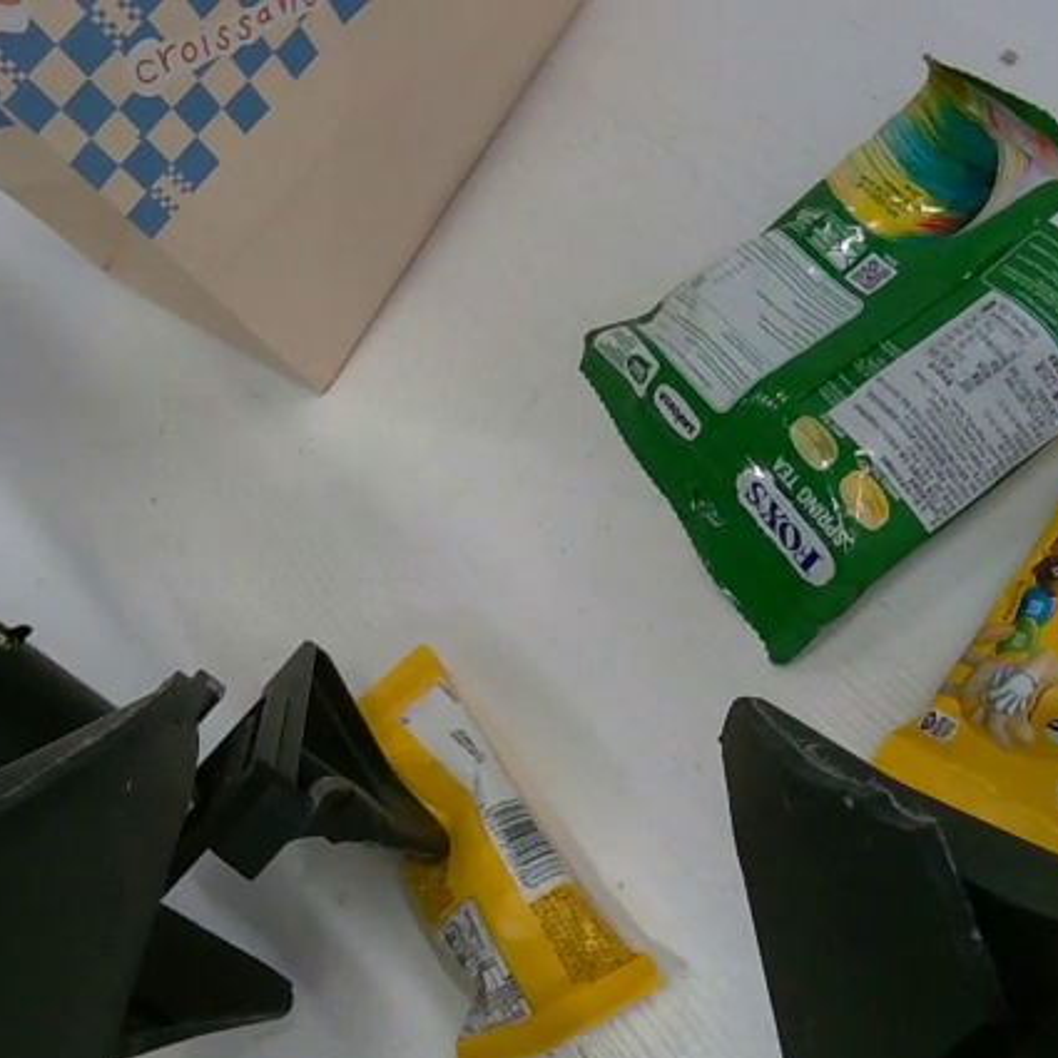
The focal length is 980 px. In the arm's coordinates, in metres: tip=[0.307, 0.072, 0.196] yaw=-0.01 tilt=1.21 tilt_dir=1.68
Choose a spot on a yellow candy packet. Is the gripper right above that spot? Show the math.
Yellow candy packet: pixel (1054, 733)
Going straight down, the gripper lands at: (654, 827)
Error right in the picture ~ 0.115 m
Error up in the picture ~ 0.021 m
Picture right, in the arm's axes = (cos(yaw), sin(yaw)) = (cos(-0.01), sin(-0.01)) = (1.000, -0.010)
Picture up, in the arm's axes = (-sin(yaw), cos(yaw)) = (0.010, 1.000)
Move = error right * picture right + error up * picture up = 0.115 * (1.000, -0.010) + 0.021 * (0.010, 1.000) = (0.115, 0.020) m
Target = tip + move = (0.307, 0.072) + (0.115, 0.020) = (0.422, 0.092) m
Length of the move = sqrt(0.115**2 + 0.020**2) = 0.117 m
Lined up (within 0.02 m)? 0.117 >= 0.02, so no
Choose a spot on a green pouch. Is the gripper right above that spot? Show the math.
Green pouch: pixel (850, 379)
Going straight down, the gripper lands at: (654, 827)
Error right in the picture ~ 0.072 m
Error up in the picture ~ 0.131 m
Picture right, in the arm's axes = (cos(yaw), sin(yaw)) = (cos(-0.01), sin(-0.01)) = (1.000, -0.010)
Picture up, in the arm's axes = (-sin(yaw), cos(yaw)) = (0.010, 1.000)
Move = error right * picture right + error up * picture up = 0.072 * (1.000, -0.010) + 0.131 * (0.010, 1.000) = (0.073, 0.130) m
Target = tip + move = (0.307, 0.072) + (0.073, 0.130) = (0.380, 0.202) m
Length of the move = sqrt(0.073**2 + 0.130**2) = 0.149 m
Lined up (within 0.02 m)? 0.149 >= 0.02, so no
